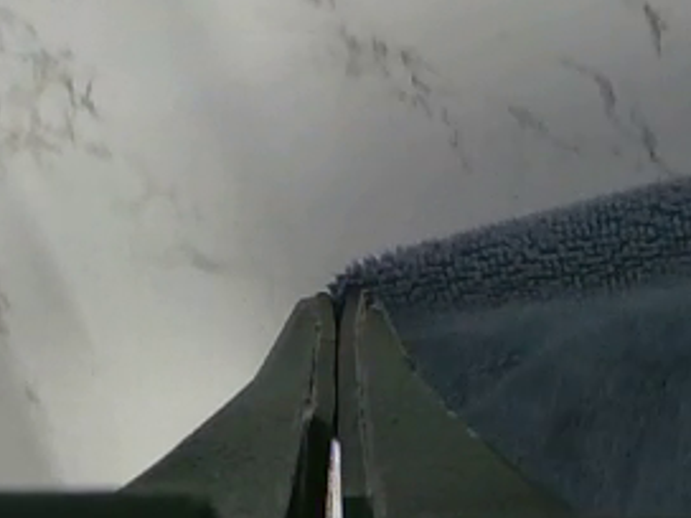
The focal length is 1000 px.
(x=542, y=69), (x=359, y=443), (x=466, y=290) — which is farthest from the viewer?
(x=542, y=69)

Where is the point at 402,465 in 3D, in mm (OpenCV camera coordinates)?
(5, 18, 86)

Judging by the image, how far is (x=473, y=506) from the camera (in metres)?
0.077

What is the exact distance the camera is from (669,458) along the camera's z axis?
0.681 feet

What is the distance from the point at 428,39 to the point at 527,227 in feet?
0.168

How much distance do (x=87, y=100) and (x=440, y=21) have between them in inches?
3.04

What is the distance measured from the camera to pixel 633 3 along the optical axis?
19.8 cm

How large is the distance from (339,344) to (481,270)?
53 millimetres

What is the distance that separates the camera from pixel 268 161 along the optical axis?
0.689 ft

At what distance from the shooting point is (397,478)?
83 mm

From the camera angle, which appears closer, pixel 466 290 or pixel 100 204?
pixel 466 290

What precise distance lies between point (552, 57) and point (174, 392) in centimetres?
10.7

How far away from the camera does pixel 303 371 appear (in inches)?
4.37

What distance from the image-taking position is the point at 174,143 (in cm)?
21.2

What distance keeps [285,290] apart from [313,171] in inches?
1.02

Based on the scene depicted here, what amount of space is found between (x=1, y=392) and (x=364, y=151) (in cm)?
9.7

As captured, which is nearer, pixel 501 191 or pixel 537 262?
pixel 537 262

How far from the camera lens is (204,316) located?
0.215 metres

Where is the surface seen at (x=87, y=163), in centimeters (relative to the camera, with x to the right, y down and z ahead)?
(-5.6, -2.1, 21.5)

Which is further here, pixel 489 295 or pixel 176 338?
pixel 176 338

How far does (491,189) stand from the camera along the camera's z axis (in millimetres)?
205

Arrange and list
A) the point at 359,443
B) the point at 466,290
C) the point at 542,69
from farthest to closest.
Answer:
the point at 542,69 > the point at 466,290 > the point at 359,443

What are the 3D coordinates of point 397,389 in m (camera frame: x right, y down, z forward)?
(0.005, 0.014, 0.106)
